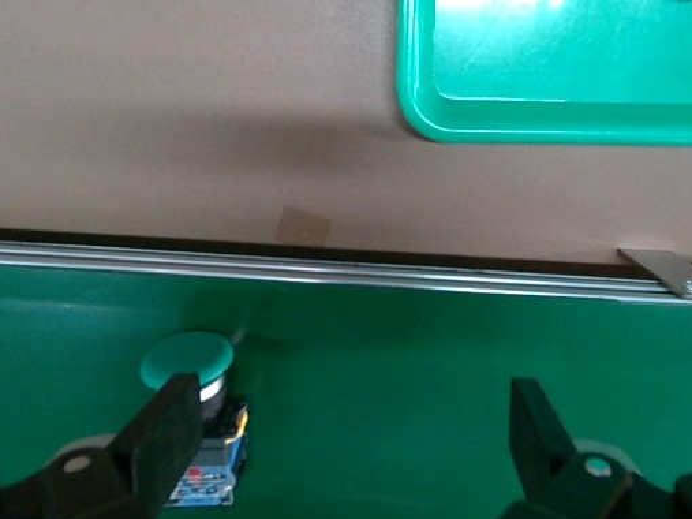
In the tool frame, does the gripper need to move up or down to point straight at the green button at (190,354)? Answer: Shift down.
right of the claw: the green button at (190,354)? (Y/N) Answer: N
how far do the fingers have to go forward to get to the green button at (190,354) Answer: Looks like 8.0 cm.
